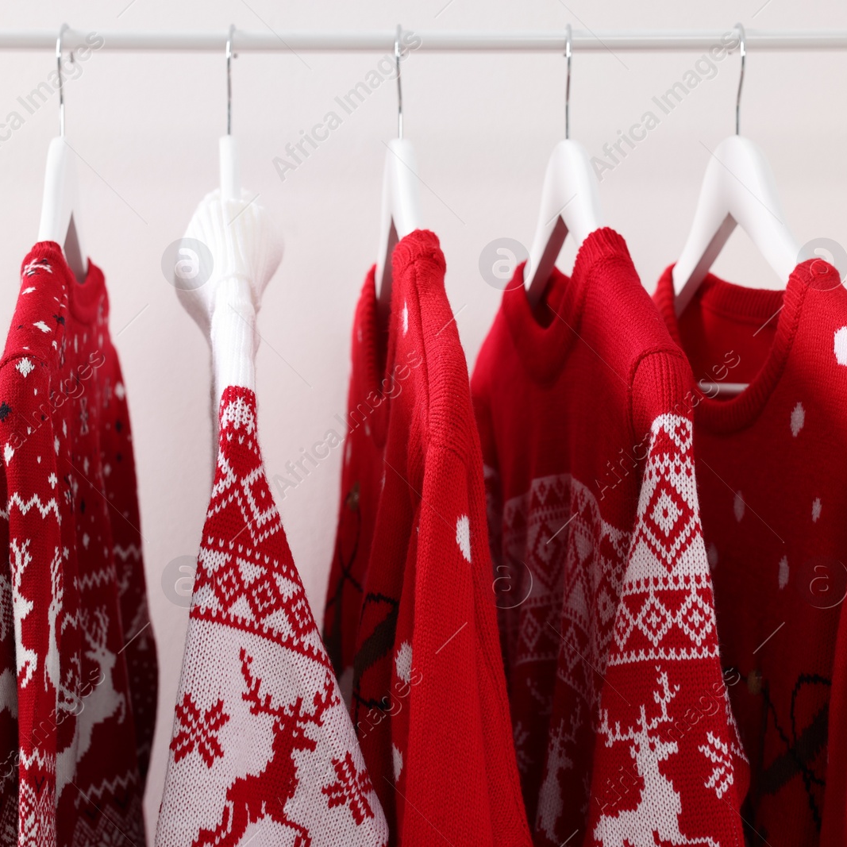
Please report the distance between the lens and the hanger hook at (x=568, y=88). 73.9 cm.
depth of the spot at pixel (x=773, y=113) 94.8 cm.
Find the distance between the spot at pixel (x=107, y=151) and the camera. 92.7 cm.
How far is the spot at pixel (x=369, y=170) from where the picture was taken? 94.2 cm.
Given 170 cm, is the spot at pixel (x=725, y=428) nearer the camera than that? Answer yes or no. Yes.
Measure the straight-line distance from the hanger hook at (x=568, y=88) to the spot at pixel (x=725, y=428). 24.5 cm.
